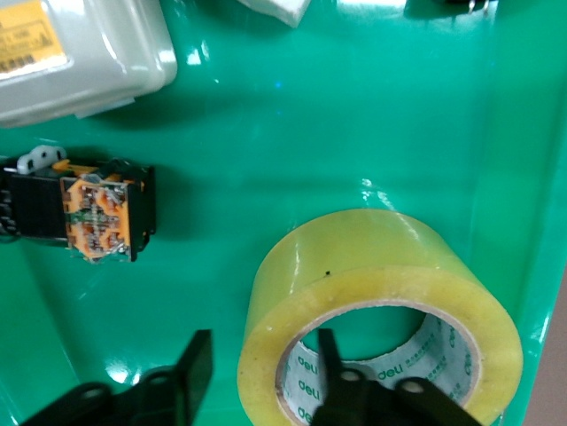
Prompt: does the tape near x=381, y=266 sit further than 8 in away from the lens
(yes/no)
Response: no

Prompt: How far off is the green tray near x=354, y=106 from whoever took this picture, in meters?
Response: Roughly 0.136 m.

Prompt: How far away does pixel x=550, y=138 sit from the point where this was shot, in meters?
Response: 0.121 m or so.

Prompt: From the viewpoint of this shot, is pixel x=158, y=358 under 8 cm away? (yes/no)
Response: no

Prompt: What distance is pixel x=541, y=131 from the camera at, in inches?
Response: 4.9 in from the camera.

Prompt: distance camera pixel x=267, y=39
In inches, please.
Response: Roughly 5.0 in.

